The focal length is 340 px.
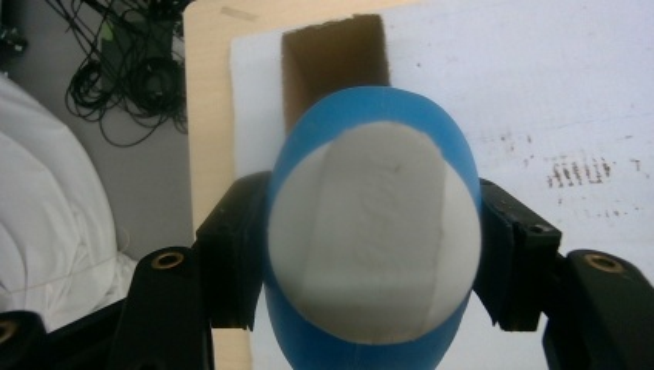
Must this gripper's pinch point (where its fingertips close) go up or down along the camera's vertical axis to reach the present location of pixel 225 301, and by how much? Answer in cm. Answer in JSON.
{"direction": "down", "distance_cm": 2.0}

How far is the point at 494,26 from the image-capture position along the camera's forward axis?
1.469 feet

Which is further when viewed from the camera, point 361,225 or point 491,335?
point 491,335

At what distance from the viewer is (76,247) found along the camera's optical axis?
1.19 metres

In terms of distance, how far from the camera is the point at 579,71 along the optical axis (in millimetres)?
423

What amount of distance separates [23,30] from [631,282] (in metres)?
2.06

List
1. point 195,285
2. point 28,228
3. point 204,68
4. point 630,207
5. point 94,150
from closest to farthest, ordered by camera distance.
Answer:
point 195,285 → point 630,207 → point 204,68 → point 28,228 → point 94,150

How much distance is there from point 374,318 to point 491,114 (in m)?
0.44

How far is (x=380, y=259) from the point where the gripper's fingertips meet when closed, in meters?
0.05

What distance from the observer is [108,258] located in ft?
3.93

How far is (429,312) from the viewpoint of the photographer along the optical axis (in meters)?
0.07

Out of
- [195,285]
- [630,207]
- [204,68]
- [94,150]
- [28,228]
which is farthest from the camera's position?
[94,150]

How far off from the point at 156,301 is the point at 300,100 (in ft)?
1.08

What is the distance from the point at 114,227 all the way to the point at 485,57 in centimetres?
133.3

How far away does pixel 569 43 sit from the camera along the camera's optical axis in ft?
1.41

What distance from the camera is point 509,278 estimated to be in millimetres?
77

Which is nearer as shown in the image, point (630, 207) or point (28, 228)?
point (630, 207)

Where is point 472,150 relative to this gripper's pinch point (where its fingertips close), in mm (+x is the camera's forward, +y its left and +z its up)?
(323, -180, 53)

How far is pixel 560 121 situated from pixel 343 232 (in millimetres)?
468

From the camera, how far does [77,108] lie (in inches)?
52.76

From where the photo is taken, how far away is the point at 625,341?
2.03 inches

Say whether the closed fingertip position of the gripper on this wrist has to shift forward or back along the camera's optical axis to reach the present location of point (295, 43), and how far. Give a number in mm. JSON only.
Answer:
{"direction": "forward", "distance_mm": 226}

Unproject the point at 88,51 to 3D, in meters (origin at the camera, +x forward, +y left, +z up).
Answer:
(1.317, 0.947, 0.531)

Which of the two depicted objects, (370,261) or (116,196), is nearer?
(370,261)

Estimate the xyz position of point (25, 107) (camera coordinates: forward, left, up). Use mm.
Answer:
(1249, 1135, 295)

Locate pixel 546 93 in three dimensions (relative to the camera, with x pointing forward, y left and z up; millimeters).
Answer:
(428, -282, 119)

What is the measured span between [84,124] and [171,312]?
5.259 ft
